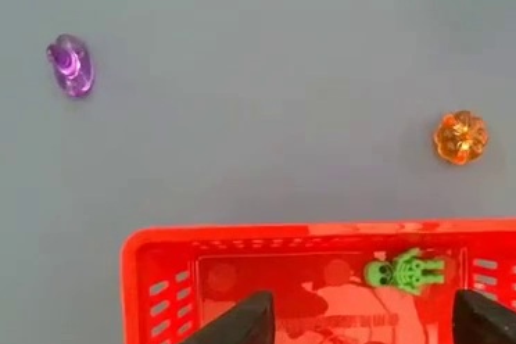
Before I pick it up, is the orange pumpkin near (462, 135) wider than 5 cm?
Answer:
no
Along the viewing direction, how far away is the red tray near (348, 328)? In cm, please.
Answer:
That's 20 cm.
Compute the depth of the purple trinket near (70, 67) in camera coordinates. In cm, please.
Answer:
Maybe 18 cm.
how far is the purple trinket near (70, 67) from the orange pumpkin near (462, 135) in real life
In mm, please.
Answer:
That's roughly 167 mm.
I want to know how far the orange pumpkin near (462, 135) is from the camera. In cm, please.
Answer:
The camera is 20 cm from the orange pumpkin near (462, 135).
